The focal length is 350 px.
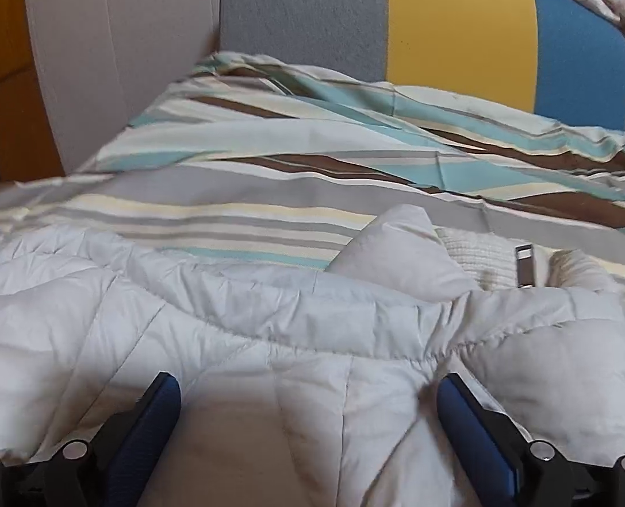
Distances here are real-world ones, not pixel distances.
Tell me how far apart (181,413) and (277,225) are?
16.6cm

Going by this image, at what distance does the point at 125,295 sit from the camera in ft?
0.415

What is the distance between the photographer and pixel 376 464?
85 millimetres

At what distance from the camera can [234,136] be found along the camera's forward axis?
1.317ft

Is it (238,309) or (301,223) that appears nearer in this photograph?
(238,309)

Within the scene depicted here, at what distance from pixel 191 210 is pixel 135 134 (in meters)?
0.272

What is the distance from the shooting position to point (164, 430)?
0.086m

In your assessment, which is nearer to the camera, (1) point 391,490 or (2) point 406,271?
(1) point 391,490

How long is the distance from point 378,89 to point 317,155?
1.398 ft

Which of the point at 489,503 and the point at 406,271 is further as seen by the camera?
the point at 406,271

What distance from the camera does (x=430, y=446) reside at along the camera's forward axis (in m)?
0.087

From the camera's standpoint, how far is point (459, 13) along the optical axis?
0.625 metres

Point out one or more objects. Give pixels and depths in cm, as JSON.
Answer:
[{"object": "striped bed cover", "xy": [310, 189], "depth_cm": 28.6}, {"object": "white quilted puffer jacket", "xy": [252, 338], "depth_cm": 12.5}]

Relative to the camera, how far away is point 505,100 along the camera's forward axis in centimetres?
70.4

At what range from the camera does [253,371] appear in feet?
0.380

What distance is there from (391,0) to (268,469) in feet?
2.797

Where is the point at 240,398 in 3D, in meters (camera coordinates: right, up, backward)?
(-0.023, -0.046, -0.106)

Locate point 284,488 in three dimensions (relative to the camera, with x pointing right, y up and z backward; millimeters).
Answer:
(-7, -63, -80)
